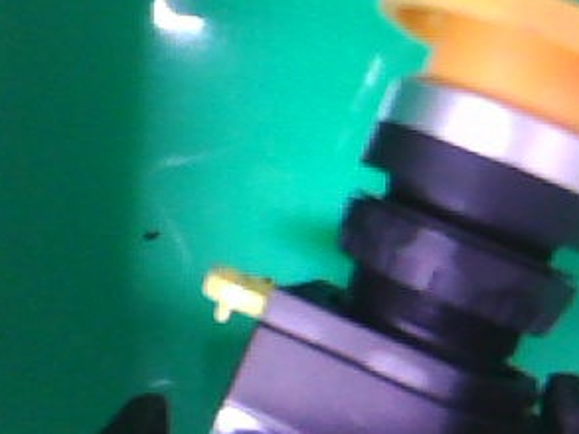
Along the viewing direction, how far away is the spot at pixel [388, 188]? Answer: 4.0 inches
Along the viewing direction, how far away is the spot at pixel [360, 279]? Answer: 4.1 inches
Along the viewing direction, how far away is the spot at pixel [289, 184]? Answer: 5.3 inches
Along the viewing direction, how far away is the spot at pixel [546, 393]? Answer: 4.3 inches
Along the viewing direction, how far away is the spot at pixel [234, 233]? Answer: 5.3 inches
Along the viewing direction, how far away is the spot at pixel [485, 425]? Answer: 3.8 inches
